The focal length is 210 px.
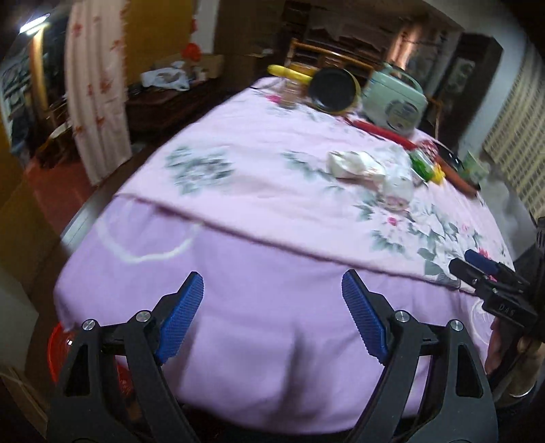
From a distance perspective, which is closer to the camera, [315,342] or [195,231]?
[315,342]

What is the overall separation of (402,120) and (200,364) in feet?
2.366

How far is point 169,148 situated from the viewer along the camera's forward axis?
0.953 ft

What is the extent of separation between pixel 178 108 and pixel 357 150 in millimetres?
1654

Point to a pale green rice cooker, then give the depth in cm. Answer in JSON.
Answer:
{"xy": [395, 97], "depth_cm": 46.8}

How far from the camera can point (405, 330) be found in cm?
6.0

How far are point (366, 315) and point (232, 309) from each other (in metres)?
0.131

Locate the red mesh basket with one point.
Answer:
(56,347)

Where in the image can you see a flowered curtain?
(93, 86)

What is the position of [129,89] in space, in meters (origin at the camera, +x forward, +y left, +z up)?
(1.195, 1.197, 1.080)

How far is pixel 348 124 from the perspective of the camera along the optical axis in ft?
1.721

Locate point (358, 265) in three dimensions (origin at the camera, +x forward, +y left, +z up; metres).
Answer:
(0.227, -0.100, -0.055)

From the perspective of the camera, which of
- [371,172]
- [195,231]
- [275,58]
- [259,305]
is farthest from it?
[275,58]

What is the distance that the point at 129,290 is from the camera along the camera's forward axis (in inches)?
6.25

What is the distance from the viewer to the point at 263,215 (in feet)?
0.820

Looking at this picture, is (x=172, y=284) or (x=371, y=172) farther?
(x=371, y=172)

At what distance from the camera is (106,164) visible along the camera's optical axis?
4.432 feet

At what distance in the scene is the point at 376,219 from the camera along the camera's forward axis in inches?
11.28

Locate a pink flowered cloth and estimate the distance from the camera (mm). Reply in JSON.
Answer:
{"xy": [255, 191], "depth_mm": 271}

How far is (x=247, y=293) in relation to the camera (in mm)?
189

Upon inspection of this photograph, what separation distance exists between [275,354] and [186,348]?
0.251ft
